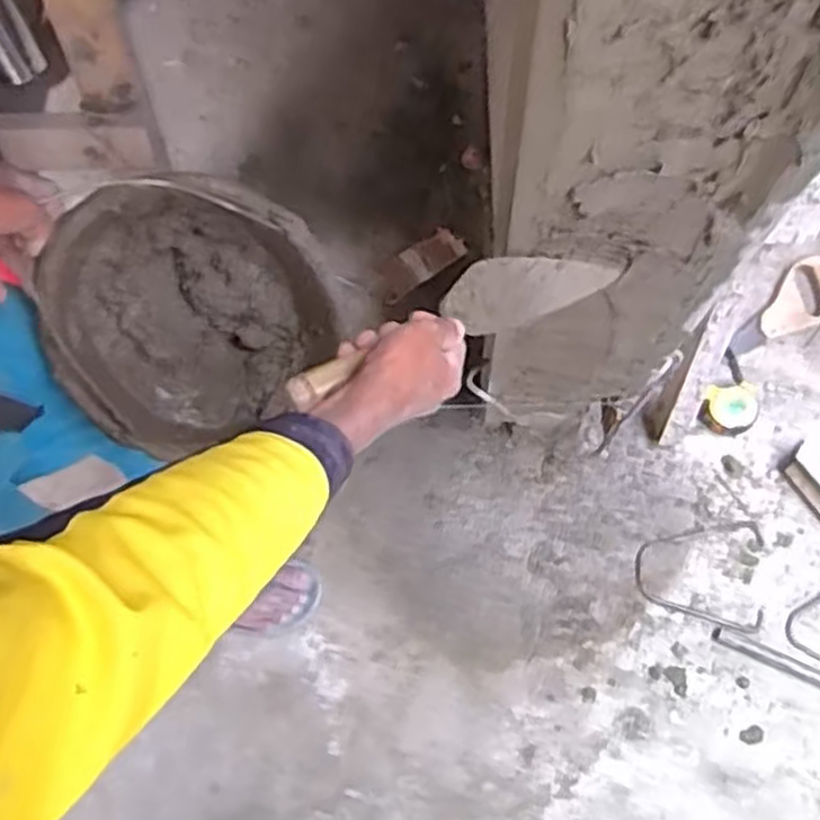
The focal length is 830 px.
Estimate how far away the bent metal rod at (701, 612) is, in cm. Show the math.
Edge pixels: (638, 548), (762, 547)
Actual size ≈ 18.8 cm
Size in pixels = √((762 - 638)² + (548 - 547)²) = 124 px
Distance from the camera = focal length × actual size / size in pixels = 830 × 18.8 / 124 = 125.8 cm
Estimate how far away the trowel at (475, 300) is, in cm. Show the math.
Edge pixels: (288, 395), (613, 267)
Actual size ≈ 27.2 cm
Size in pixels = √((613 - 288)² + (395 - 267)²) = 349 px
Distance from the camera = focal length × actual size / size in pixels = 830 × 27.2 / 349 = 64.7 cm
